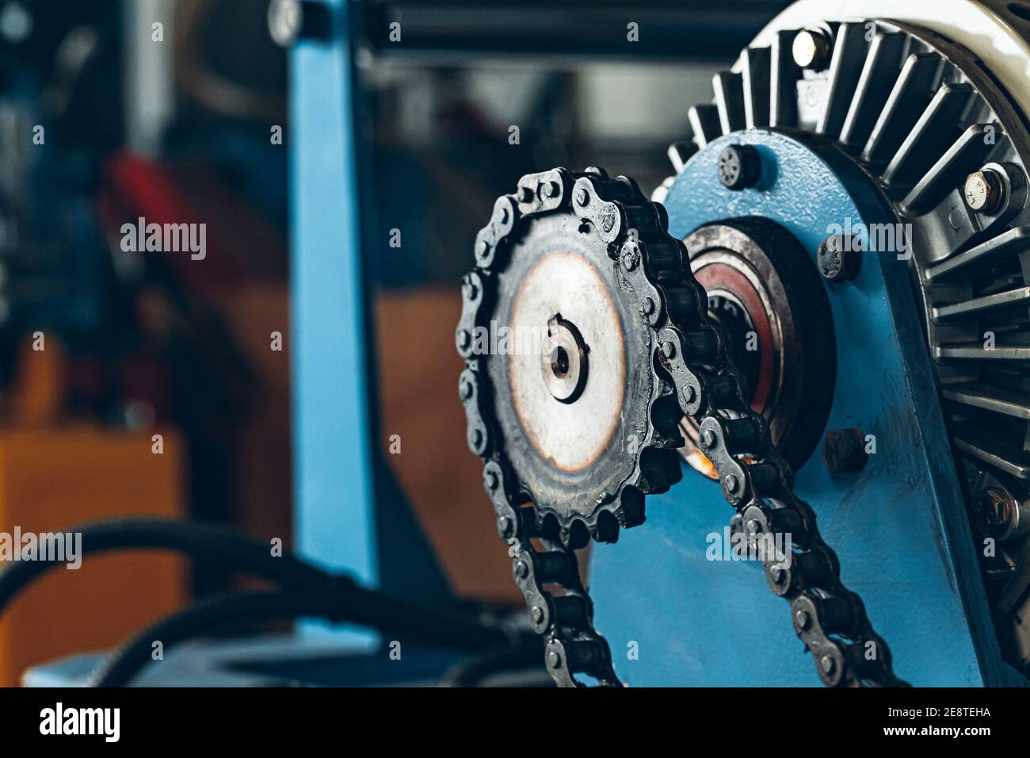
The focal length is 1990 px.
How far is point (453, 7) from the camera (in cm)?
110.2
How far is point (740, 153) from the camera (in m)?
0.78
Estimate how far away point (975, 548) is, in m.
0.73
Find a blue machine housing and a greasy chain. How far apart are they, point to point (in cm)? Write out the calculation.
Blue machine housing: at (854, 510), depth ≈ 75.1 cm
Greasy chain: at (696, 400), depth ≈ 69.7 cm
Offset in the image plane ≈ 7.7 cm
Depth offset = 75.1 − 69.7 = 5.4 cm
Total distance = √(offset in the image plane² + depth offset²) = √(7.7² + 5.4²) = 9.4 cm
